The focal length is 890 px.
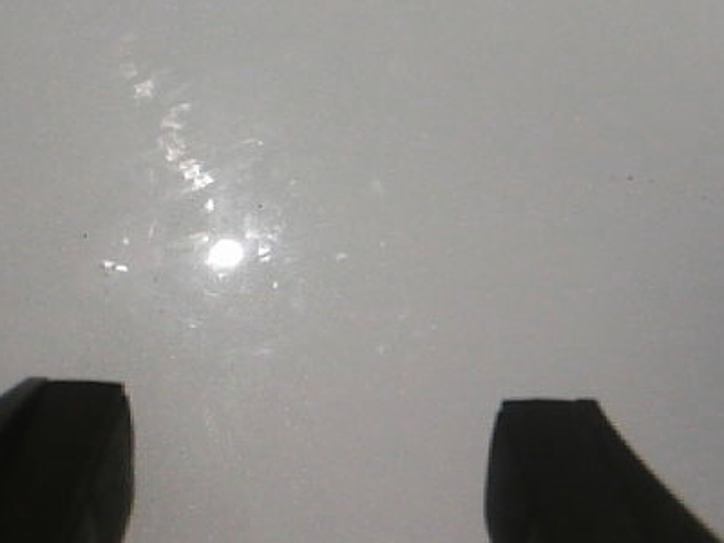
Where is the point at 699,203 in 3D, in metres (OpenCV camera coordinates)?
(0.145, -0.029, 0.391)

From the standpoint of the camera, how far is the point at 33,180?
36.3cm

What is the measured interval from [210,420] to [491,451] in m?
0.219

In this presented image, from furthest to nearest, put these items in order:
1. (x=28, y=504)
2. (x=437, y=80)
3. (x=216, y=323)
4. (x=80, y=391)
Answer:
1. (x=437, y=80)
2. (x=216, y=323)
3. (x=80, y=391)
4. (x=28, y=504)

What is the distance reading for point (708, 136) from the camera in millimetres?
410

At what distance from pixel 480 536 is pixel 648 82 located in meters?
0.233

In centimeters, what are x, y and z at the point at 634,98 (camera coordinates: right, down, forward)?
(12.6, -8.0, 41.8)

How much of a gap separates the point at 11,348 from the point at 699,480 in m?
0.255

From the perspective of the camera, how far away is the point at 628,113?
0.413 metres

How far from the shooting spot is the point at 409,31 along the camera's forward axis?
0.425 metres

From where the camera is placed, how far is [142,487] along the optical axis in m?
0.306

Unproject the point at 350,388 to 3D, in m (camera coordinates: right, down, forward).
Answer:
(-0.004, 0.044, 0.332)

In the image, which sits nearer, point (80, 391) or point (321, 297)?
point (80, 391)

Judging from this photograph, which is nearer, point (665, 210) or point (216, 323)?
point (216, 323)

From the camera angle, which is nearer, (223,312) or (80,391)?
(80,391)

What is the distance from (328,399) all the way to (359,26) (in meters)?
0.190

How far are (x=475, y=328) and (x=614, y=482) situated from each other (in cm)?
25.5

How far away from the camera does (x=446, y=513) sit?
0.314 meters

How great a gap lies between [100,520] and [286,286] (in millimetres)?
255

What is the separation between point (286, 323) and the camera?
13.50 inches

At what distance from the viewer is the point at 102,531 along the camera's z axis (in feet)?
0.322

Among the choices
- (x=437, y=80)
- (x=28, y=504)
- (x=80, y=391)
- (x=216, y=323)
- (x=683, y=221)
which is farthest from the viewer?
(x=437, y=80)

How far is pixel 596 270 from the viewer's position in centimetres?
36.9
